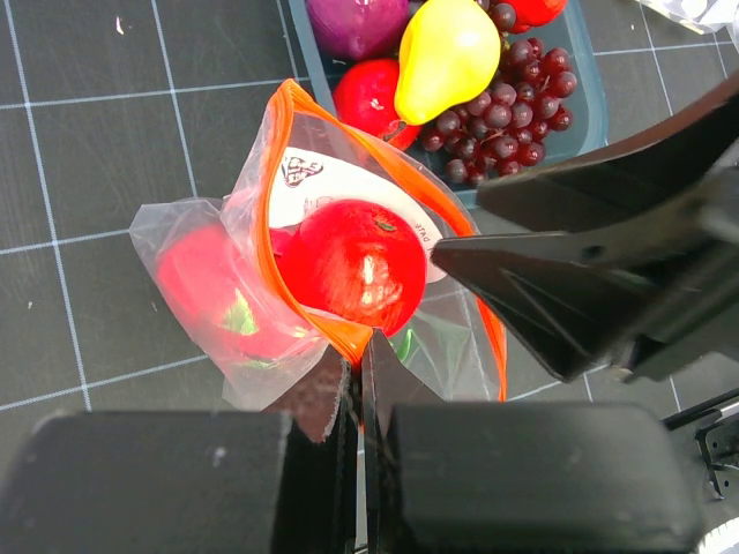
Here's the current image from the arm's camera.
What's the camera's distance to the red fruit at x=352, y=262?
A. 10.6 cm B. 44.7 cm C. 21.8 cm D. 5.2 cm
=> C
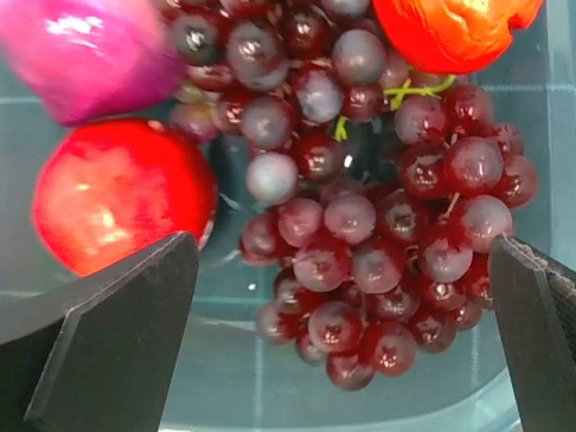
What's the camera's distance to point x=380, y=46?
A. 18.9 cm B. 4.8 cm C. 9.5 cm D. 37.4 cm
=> A
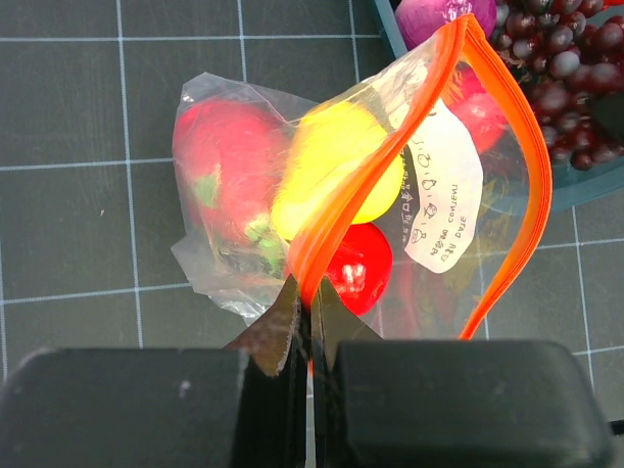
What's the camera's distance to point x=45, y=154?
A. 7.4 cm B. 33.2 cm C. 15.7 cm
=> B
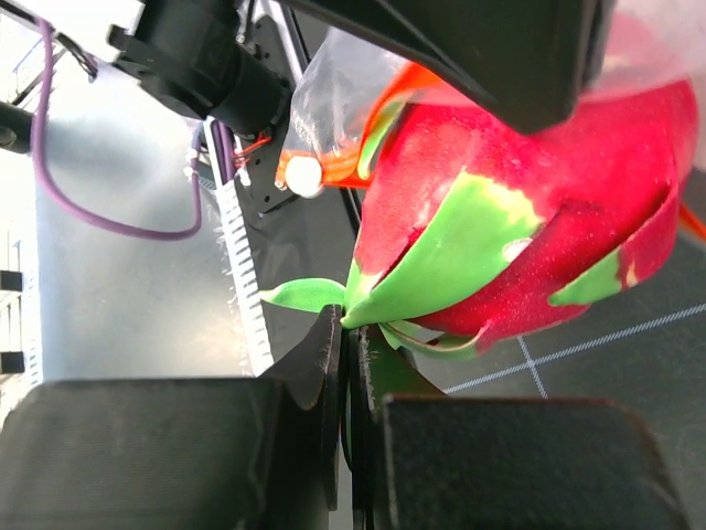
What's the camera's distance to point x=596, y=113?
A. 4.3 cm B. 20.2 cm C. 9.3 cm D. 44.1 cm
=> C
